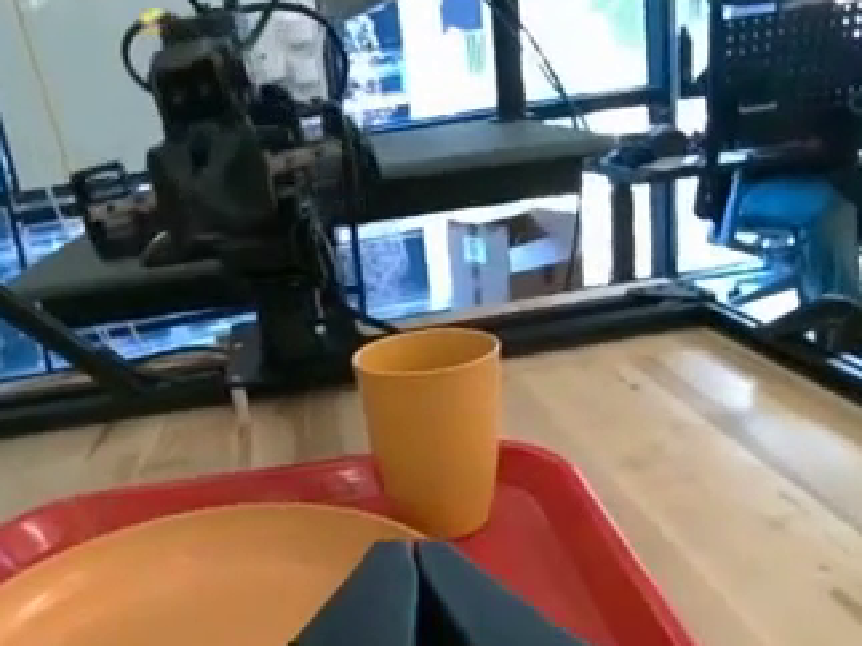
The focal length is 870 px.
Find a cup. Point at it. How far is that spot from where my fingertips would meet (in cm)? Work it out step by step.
Where the fingertips would meet: pixel (420, 576), depth ≈ 10.9 cm
Cup: pixel (431, 479), depth ≈ 48.3 cm
Forward = object depth − fingertip depth = 48.3 − 10.9 = 37.4 cm
Right of the fingertips ≈ 4.2 cm
Down from the fingertips ≈ 1.0 cm
Straight-line distance = √(forward² + right² + down²) = √(37.4² + 4.2² + 1.0²) = 37.6 cm
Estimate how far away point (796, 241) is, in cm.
245.6
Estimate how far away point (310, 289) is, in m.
0.749
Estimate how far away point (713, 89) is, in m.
2.195
